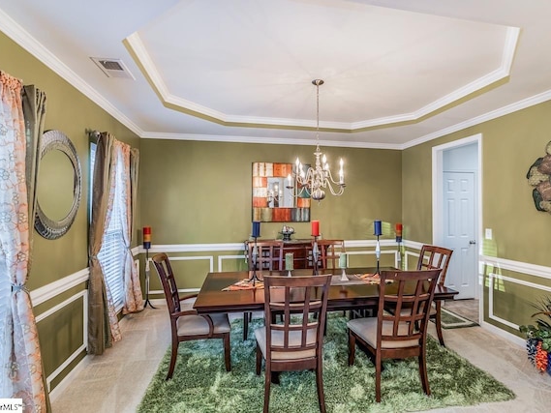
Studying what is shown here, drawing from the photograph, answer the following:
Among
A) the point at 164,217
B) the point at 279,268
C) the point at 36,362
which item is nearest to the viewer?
the point at 36,362

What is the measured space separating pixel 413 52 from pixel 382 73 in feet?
1.38

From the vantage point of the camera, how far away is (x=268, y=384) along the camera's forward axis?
2.09 meters

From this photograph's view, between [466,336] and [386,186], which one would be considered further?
[386,186]

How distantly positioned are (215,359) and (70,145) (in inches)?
88.8

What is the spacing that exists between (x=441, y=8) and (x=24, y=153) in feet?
8.11

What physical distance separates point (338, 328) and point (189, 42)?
10.6 feet

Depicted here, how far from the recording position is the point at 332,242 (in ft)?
12.7

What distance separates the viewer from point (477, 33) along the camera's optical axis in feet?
7.00

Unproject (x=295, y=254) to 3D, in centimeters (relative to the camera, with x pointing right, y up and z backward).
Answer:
(30, -70, -450)

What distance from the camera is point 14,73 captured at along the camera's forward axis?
6.42ft

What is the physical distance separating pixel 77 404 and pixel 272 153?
3.80 m

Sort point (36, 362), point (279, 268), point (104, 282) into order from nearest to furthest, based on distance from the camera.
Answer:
point (36, 362) < point (104, 282) < point (279, 268)

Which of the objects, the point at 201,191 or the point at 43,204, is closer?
the point at 43,204

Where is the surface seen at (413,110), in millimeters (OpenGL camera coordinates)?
(1769, 1222, -3924)

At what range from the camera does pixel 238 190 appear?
495cm

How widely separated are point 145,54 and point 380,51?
1.85 m

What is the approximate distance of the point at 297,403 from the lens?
7.39 feet

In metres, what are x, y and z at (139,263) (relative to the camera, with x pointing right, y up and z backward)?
(-1.99, -0.84, -4.70)

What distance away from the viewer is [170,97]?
3502mm

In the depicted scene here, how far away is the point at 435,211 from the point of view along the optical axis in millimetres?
4580

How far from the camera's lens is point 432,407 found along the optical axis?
2.18 metres

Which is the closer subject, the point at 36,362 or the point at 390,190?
the point at 36,362
